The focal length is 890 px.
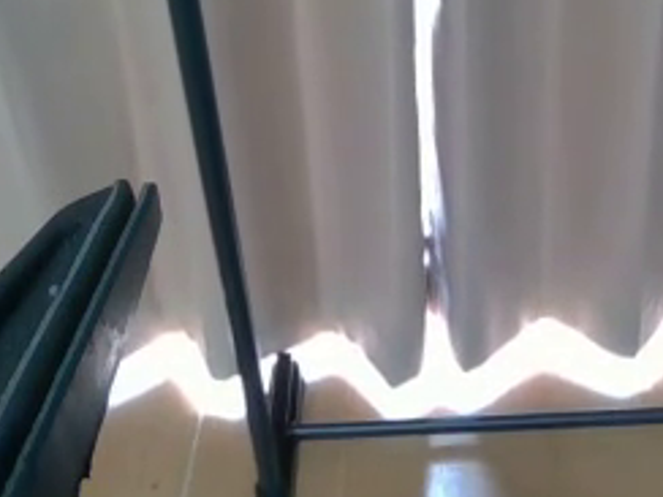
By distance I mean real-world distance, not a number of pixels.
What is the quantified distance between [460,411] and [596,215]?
0.28 m

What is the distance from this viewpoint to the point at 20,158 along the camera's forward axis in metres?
0.93

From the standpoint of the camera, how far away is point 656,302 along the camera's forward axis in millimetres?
1012

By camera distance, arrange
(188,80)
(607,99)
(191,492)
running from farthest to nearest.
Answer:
(191,492)
(607,99)
(188,80)

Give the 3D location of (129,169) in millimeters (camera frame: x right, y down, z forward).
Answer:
(-215, -86, 979)

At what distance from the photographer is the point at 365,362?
108.8cm

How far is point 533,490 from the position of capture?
0.95 meters

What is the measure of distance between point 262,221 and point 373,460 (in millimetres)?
295

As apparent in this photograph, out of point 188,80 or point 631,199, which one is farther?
point 631,199

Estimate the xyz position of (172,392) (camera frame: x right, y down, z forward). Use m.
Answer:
(-0.193, 0.176, 1.120)

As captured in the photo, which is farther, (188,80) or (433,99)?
(433,99)

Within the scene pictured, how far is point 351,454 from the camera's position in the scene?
3.326 ft

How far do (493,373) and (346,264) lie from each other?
22.6 centimetres

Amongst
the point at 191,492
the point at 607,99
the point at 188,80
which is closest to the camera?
the point at 188,80

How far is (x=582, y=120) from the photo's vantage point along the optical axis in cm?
87.7

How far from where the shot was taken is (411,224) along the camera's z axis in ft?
3.09

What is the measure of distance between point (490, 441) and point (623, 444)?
0.491 ft

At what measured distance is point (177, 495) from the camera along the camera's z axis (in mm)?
998

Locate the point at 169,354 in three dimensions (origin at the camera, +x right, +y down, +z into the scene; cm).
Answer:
(-20.0, 13.2, 114.1)

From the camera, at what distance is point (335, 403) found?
1.08m

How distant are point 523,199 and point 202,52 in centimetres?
42.5

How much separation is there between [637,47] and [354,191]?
1.041ft
